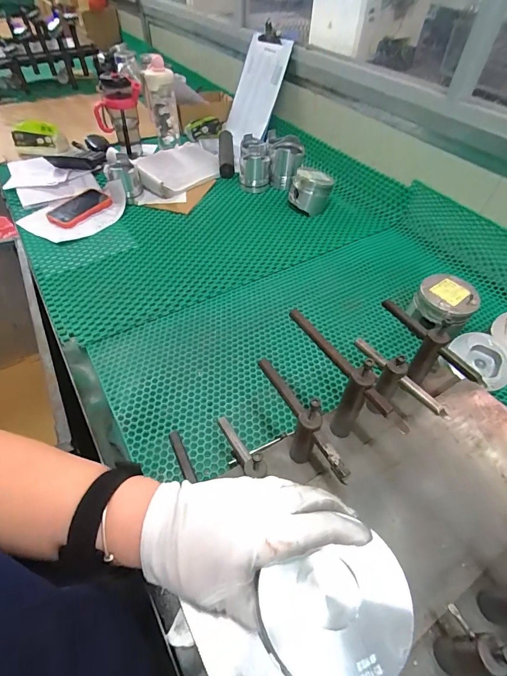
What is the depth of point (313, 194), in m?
0.867
